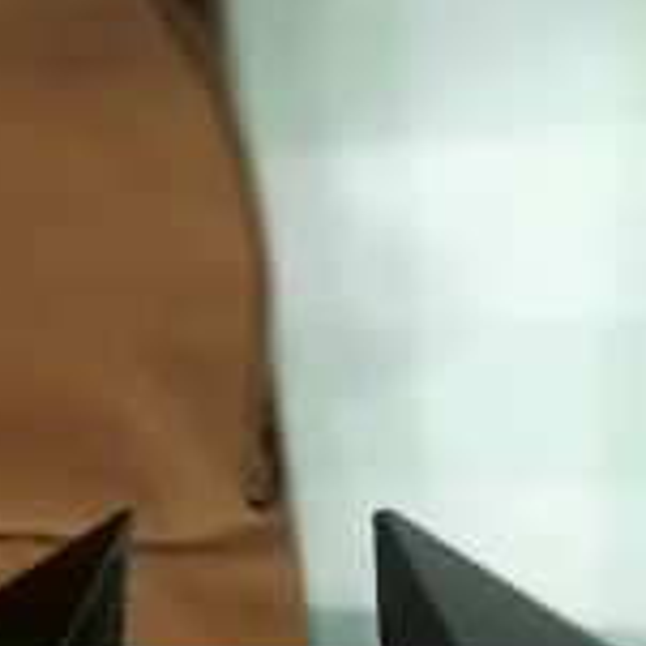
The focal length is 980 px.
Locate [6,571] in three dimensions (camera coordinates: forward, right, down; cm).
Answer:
(29.0, -9.6, 7.5)

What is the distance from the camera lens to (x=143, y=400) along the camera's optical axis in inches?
9.85

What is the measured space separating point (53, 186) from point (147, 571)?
0.114m

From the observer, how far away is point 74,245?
0.779 ft

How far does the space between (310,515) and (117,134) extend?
0.109 meters

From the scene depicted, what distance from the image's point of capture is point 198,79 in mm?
211

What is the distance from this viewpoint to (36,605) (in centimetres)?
14.2

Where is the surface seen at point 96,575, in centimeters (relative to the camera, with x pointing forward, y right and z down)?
(15.8, -3.7, 4.2)

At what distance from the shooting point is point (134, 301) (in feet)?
0.785

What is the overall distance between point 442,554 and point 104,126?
122mm

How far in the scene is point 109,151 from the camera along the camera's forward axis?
0.225m

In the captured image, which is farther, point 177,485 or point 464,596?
point 177,485

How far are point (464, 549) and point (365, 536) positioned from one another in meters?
0.025

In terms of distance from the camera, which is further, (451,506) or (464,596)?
(451,506)

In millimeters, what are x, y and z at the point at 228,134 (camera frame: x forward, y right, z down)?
(216, -21, -42)

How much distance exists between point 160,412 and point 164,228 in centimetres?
5.1

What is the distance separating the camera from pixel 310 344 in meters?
0.237

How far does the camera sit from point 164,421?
0.251 metres

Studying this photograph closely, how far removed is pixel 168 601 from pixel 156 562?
14 mm

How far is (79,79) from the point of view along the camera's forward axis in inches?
8.62
